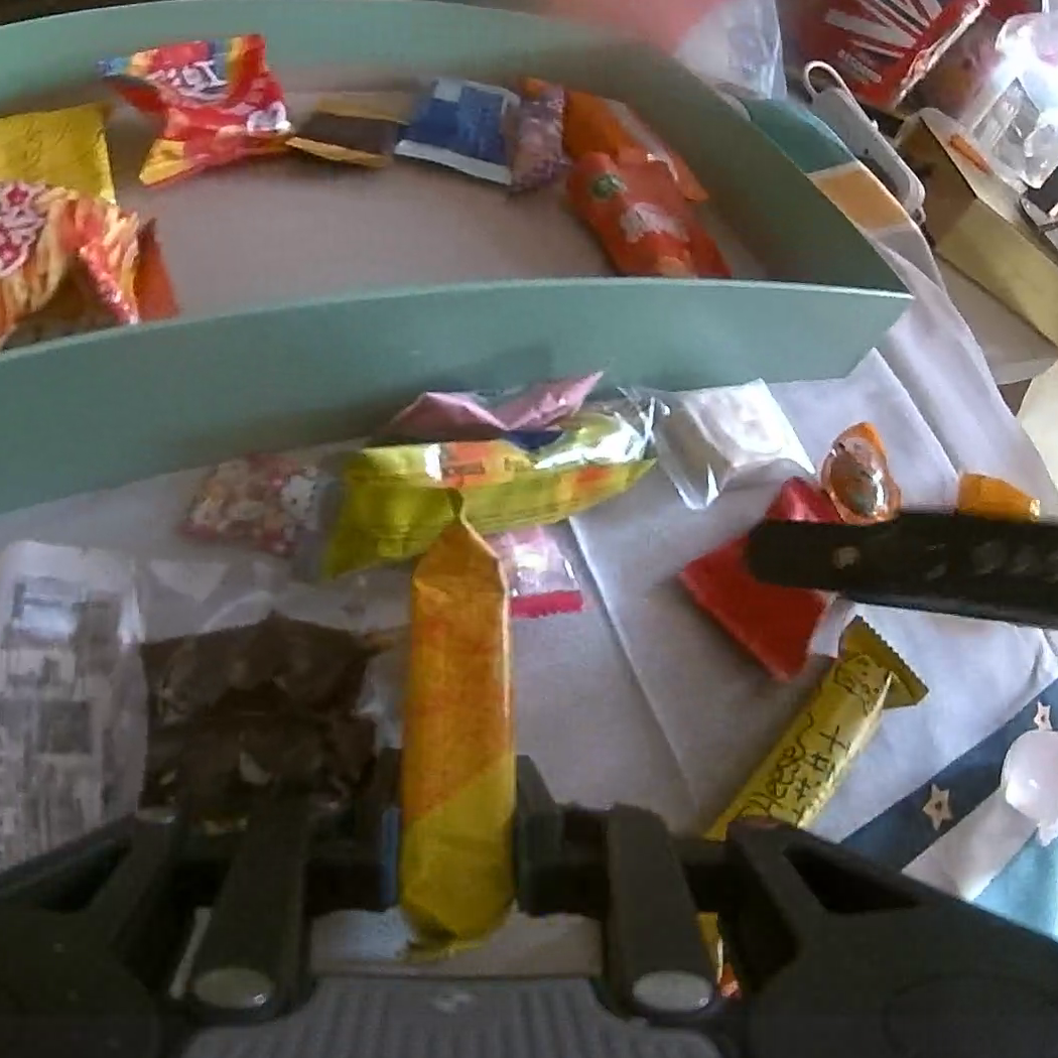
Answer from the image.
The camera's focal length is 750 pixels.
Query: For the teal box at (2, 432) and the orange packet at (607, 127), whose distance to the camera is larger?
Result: Probably the orange packet.
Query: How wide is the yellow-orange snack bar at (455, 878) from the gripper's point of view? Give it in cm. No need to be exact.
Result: 2 cm
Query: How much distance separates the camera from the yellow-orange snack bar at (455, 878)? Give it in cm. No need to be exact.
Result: Its depth is about 11 cm.
